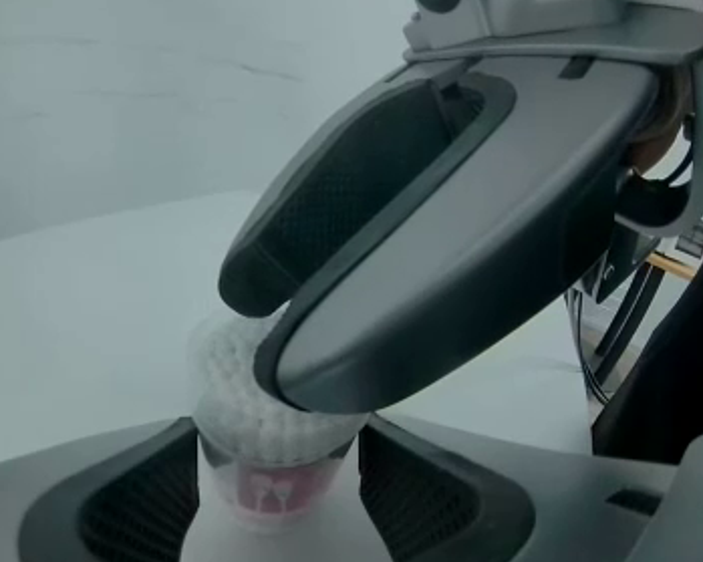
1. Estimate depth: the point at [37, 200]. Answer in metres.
Approx. 0.370 m
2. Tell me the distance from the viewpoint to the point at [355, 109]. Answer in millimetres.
Approx. 113 mm
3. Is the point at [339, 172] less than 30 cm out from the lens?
Yes
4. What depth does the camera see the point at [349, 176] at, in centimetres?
Approx. 11.4 cm
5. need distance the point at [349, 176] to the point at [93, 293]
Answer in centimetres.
Approx. 25.2 cm
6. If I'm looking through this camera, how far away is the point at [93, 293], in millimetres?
Approx. 210 mm
